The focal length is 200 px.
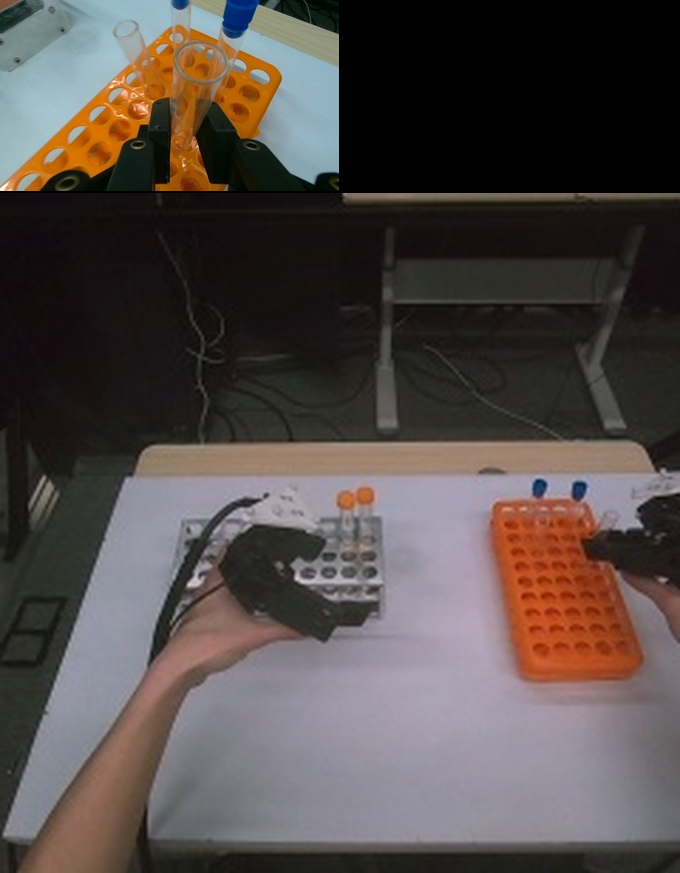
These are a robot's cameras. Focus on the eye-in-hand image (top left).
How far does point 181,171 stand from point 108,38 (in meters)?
0.213

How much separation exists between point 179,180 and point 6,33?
245mm

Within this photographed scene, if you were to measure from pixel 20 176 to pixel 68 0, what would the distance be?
0.291 meters

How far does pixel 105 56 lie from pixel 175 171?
181 millimetres

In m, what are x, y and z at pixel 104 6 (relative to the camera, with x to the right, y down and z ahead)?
(-0.103, -0.141, 0.309)

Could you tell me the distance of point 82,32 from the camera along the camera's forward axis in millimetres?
277

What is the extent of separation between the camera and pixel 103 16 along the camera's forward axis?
296 millimetres

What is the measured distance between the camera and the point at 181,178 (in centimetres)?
13.2

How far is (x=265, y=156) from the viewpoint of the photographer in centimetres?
6.3

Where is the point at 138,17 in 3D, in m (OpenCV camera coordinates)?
(-0.046, -0.118, 0.296)

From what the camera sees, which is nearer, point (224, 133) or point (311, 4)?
point (224, 133)

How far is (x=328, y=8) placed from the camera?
1372mm

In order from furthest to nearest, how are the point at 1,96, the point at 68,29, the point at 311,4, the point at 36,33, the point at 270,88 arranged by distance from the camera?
1. the point at 311,4
2. the point at 68,29
3. the point at 36,33
4. the point at 1,96
5. the point at 270,88

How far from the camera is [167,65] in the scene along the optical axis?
0.605 ft

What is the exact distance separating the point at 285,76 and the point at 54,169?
254 millimetres

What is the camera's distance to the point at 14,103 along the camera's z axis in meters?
0.216

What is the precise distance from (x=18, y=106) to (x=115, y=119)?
0.460 ft

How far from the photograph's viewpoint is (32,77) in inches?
9.29

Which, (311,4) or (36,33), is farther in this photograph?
(311,4)

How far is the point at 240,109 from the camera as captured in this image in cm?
16.5

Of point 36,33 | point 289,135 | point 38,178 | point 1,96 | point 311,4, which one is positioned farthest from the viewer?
point 311,4

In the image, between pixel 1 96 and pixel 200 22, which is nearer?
pixel 1 96

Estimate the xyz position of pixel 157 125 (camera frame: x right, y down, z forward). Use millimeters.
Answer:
(-5, 12, 76)
